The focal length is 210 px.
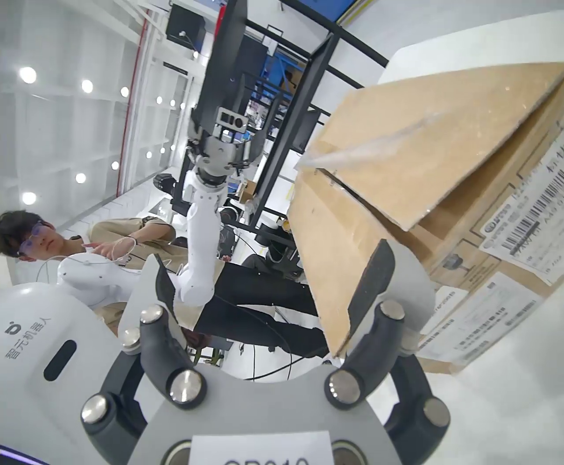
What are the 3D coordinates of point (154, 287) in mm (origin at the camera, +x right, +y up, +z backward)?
(-52, -25, -92)

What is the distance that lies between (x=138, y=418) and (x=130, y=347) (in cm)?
2.1

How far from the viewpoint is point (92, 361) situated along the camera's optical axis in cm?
34.3

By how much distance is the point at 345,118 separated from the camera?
0.302 m

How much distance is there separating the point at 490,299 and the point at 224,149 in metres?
0.407

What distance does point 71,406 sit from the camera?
0.924 ft

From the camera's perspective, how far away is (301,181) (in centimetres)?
41.1

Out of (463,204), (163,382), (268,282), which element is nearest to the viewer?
(163,382)

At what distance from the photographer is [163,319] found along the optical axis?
7.2 cm

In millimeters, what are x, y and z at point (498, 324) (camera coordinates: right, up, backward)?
(206, -87, -181)

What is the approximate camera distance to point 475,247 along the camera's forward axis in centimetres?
13.2

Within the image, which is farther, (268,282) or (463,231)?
(268,282)

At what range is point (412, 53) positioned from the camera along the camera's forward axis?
468mm

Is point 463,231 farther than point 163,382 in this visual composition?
Yes

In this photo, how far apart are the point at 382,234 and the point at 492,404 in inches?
8.02

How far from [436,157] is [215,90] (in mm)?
840

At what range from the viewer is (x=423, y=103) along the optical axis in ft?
0.538

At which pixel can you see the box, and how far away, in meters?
(396, 175), 0.160 meters
